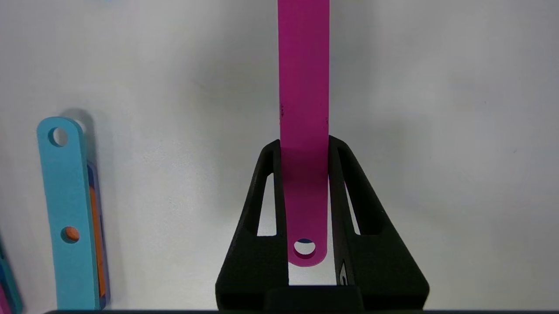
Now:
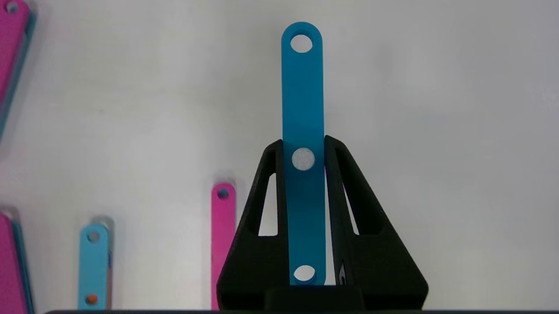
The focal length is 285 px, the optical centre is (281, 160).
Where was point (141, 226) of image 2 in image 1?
[134, 125]
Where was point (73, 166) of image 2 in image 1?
[15, 24]
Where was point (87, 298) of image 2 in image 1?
[65, 232]
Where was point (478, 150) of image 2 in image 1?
out of view
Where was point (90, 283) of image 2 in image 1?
[64, 210]
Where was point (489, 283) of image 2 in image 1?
out of view
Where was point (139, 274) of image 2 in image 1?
[139, 201]
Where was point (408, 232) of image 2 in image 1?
out of view
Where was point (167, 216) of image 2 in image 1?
[172, 107]
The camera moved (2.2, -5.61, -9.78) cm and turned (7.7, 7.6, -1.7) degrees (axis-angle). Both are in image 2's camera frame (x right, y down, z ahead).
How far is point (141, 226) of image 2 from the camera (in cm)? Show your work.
Match in image 1: (134, 125)
Lens distortion: small
Without the rotation = (134, 125) rotated by (-7.7, -7.6, 1.7) degrees = (85, 157)
Disparity in y = 157 - 226 = -69 px
Pixels from centre = 157 - 160 = -3 px
Depth = (focal length * move down - pixels from centre * move ahead) / disparity = (285 * (-5.61) - (-3) * (-9.78)) / (-69) = (-1598.85 - 29.34) / (-69) = -1628.19 / (-69) = 23.6 cm
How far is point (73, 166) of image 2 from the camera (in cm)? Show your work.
Match in image 1: (15, 24)
Lens distortion: small
Without the rotation = (15, 24) rotated by (-7.7, -7.6, 1.7) degrees = (-42, 44)
Disparity in y = 44 - 166 = -122 px
Pixels from centre = 44 - 160 = -116 px
Depth = (focal length * move down - pixels from centre * move ahead) / disparity = (285 * (-5.61) - (-116) * (-9.78)) / (-122) = (-1598.85 - 1134.48) / (-122) = -2733.33 / (-122) = 22.4 cm
